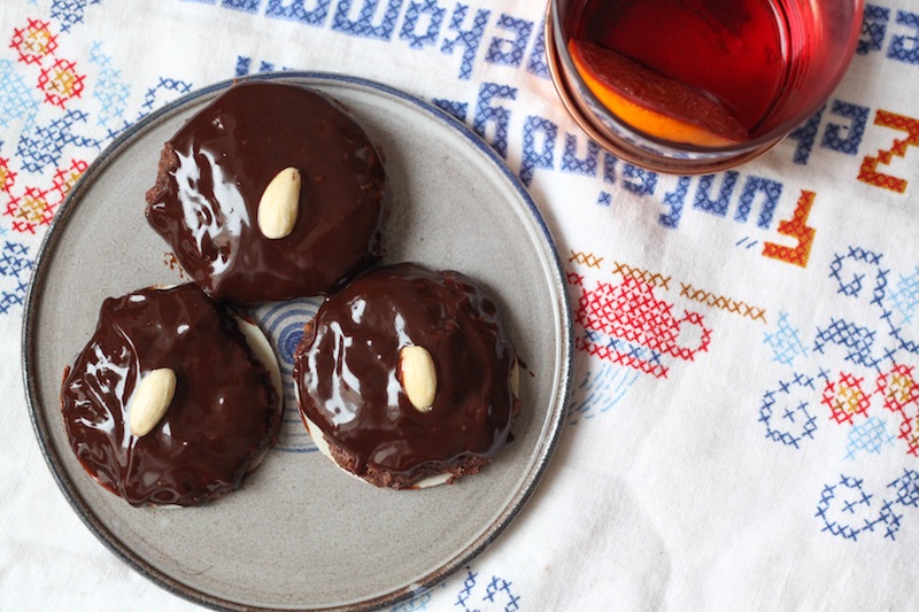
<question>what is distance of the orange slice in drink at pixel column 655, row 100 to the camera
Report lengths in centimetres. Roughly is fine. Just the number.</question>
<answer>38</answer>
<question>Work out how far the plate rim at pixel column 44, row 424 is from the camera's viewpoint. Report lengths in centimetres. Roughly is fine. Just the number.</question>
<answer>41</answer>
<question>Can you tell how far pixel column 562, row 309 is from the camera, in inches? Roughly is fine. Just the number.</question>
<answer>16</answer>
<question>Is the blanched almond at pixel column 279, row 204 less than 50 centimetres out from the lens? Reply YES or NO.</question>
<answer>YES.</answer>
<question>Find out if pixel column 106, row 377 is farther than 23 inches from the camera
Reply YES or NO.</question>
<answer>NO.</answer>
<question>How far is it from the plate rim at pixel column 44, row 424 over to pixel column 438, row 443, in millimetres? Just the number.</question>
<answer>123</answer>
